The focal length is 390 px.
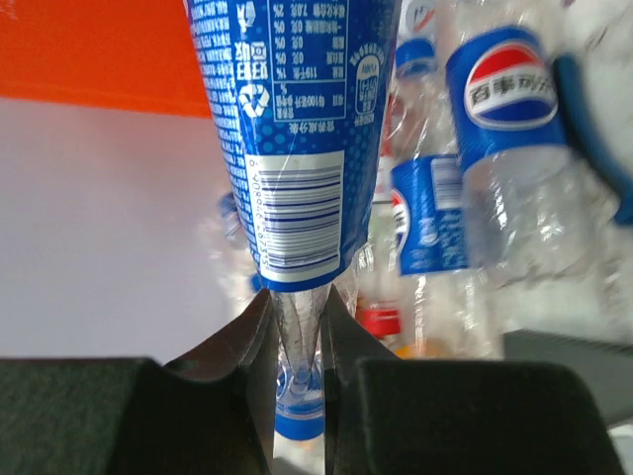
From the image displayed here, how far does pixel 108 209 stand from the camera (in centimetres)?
64.1

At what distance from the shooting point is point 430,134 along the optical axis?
0.256m

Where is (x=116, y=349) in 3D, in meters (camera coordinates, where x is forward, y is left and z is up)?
(0.673, 0.356, -0.188)

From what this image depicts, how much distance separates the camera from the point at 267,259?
0.336 feet

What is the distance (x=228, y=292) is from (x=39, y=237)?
0.325 metres

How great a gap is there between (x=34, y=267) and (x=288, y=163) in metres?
0.677

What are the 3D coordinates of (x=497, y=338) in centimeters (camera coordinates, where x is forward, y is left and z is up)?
(25.5, -11.8, -6.4)

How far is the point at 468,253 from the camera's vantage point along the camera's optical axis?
0.801 feet

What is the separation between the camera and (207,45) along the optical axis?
0.273 feet

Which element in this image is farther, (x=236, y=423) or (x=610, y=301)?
(x=610, y=301)

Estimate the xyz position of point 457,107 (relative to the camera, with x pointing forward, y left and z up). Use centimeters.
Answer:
(22.8, -8.1, 8.0)

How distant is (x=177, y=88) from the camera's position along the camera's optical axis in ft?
1.542

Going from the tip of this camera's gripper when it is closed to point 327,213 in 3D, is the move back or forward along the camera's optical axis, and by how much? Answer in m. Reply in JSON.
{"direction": "back", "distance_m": 0.053}

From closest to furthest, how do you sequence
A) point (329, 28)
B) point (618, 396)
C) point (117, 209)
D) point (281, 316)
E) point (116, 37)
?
point (329, 28) < point (281, 316) < point (618, 396) < point (116, 37) < point (117, 209)

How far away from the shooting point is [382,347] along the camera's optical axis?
0.271 feet

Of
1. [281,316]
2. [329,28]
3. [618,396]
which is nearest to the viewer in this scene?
[329,28]

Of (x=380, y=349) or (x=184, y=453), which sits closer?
(x=184, y=453)

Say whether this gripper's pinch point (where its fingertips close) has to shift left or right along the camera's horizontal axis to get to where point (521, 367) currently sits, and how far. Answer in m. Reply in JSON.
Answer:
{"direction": "right", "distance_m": 0.025}

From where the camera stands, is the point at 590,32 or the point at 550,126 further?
the point at 590,32

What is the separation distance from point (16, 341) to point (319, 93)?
28.59 inches

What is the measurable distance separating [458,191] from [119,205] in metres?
0.586

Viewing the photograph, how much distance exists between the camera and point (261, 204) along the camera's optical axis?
9.4 cm

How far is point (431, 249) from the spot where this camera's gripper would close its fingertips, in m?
0.125

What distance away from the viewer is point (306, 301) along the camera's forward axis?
111 mm

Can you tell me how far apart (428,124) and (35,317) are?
0.659m

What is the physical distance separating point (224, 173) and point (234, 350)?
2.234 feet

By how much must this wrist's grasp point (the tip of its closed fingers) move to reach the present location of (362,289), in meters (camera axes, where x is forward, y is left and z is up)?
(0.251, -0.051, -0.030)
